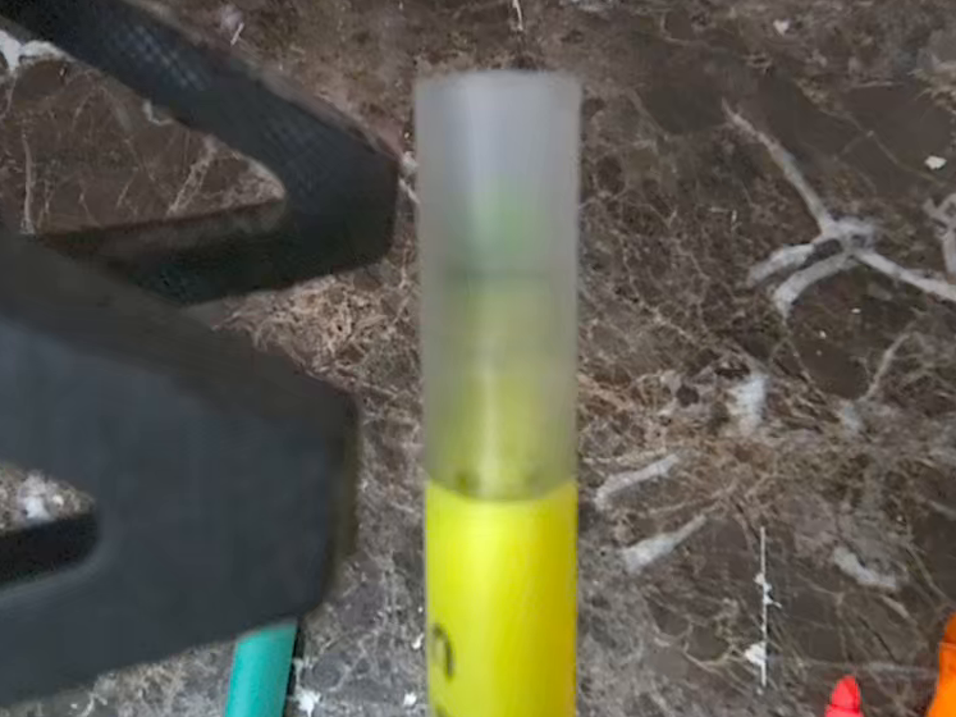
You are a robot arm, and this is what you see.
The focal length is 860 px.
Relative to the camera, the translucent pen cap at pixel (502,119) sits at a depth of 0.073 m.
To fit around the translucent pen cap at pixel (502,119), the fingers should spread 0.014 m.
